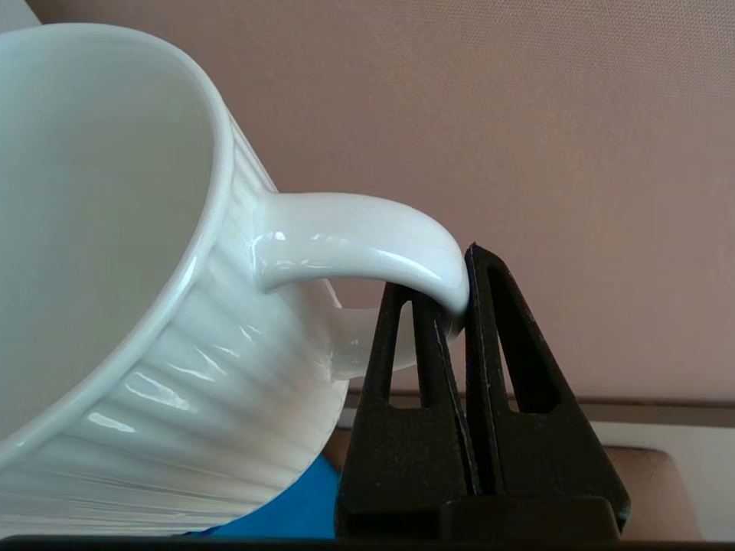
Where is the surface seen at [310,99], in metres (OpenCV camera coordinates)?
(-0.030, -0.094, 0.267)

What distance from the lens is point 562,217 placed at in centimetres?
27.5

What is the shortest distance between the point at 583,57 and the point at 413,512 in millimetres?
208

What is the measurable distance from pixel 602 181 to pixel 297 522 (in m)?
0.46

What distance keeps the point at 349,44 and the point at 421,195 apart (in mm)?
96

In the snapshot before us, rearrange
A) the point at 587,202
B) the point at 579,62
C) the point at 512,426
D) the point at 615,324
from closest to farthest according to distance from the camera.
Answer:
the point at 512,426 < the point at 579,62 < the point at 587,202 < the point at 615,324

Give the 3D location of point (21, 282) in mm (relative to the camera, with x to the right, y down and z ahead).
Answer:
(-84, 2, 129)

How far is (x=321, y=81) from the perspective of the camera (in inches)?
10.09

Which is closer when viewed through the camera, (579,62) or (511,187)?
(579,62)

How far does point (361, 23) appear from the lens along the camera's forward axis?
0.738 ft

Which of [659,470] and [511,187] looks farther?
[659,470]

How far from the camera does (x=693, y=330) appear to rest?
0.31m

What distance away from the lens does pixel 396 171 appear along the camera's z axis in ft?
0.94

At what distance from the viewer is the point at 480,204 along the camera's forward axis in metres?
0.29

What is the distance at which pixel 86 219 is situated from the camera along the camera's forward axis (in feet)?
0.43

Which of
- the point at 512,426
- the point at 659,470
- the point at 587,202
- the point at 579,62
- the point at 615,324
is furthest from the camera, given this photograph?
the point at 659,470

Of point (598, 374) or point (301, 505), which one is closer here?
point (598, 374)

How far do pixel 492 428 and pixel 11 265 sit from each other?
12.0cm

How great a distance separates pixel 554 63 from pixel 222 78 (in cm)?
17.4

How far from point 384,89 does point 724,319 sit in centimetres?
25.8

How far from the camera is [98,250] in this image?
0.13 metres

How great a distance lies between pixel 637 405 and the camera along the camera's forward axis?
1.372 ft

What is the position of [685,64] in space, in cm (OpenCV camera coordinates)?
(13.4, -8.9, 19.5)
